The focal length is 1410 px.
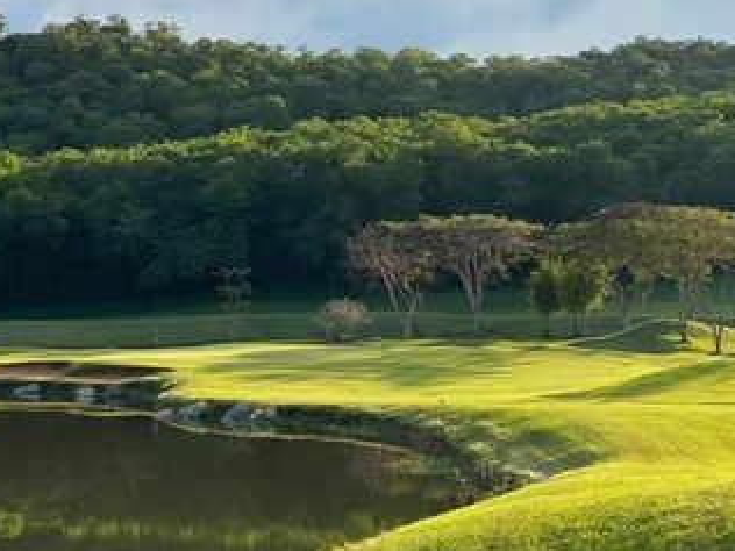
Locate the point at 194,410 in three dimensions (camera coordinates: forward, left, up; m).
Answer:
(53.63, 6.59, -5.13)

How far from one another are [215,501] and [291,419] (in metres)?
12.9

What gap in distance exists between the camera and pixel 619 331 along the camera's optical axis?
73.4 meters

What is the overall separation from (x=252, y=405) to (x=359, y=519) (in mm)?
18695

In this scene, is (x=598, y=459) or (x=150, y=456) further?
(x=150, y=456)

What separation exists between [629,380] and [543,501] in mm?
27761

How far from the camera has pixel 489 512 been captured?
21.2 metres

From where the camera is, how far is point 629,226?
6871 centimetres

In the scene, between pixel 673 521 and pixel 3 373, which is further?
pixel 3 373

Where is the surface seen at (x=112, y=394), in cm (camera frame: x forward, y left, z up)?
(6197, 1121, -522)

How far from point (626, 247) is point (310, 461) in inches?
1219

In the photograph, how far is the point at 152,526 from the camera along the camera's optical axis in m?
34.3

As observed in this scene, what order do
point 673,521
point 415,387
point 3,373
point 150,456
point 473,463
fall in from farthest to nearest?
point 3,373, point 415,387, point 150,456, point 473,463, point 673,521

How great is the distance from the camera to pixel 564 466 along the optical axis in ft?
109

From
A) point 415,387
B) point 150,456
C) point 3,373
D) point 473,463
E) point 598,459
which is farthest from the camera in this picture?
point 3,373

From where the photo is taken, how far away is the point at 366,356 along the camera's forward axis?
67.2 m

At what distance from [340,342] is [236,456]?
35761 millimetres

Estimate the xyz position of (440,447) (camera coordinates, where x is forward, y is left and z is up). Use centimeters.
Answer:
(4185, -216, -507)

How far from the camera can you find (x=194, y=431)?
5062cm

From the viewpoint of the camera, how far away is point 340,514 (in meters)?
34.2

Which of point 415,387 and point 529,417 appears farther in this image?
point 415,387

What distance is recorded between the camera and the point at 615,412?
37580 millimetres

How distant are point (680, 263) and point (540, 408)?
1155 inches
